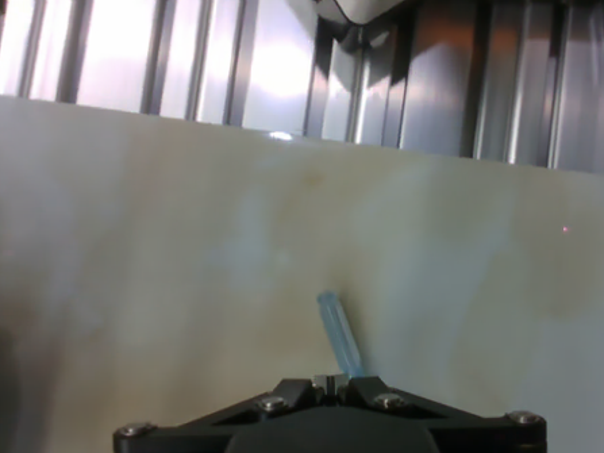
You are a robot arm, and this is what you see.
Question: What's the camera's distance to the surface at <570, 65> in m?
Answer: 0.308 m

Question: distance from camera to the surface at <351, 276> in m?
Answer: 0.298 m

Question: Is the surface at <415, 50> more distant from the camera than 0.73 m? Answer yes or no.
Answer: No

Question: Tell me if the surface at <435, 88> is nearer to the camera than 0.2 m. Answer yes or no.
Answer: No

Question: Looking at this photo, what's the depth of the surface at <22, 207> in m?
Answer: 0.298 m

Question: What depth does the camera see the surface at <576, 87> at in m?
Answer: 0.307 m

